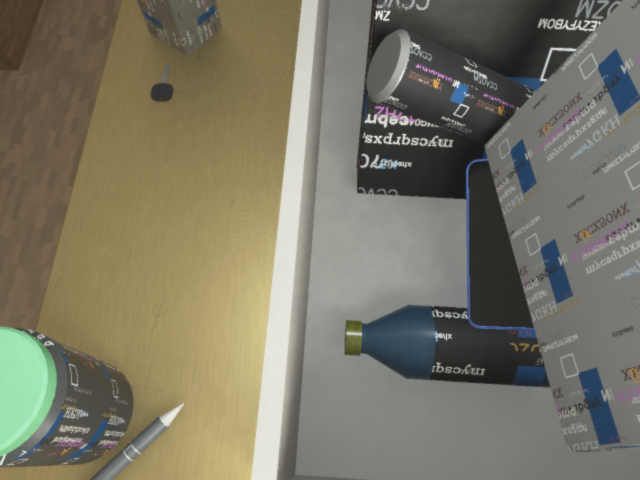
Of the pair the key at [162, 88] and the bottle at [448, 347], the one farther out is the key.
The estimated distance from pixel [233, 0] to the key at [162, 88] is 16.9 centimetres.
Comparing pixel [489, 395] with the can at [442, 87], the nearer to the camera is the can at [442, 87].
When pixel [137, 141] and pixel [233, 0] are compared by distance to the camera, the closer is pixel [137, 141].
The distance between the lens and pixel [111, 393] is 37.6 centimetres.
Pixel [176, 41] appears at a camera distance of 57.9 centimetres.
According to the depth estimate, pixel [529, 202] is 31.6 centimetres from the camera.
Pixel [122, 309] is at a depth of 46.1 centimetres.
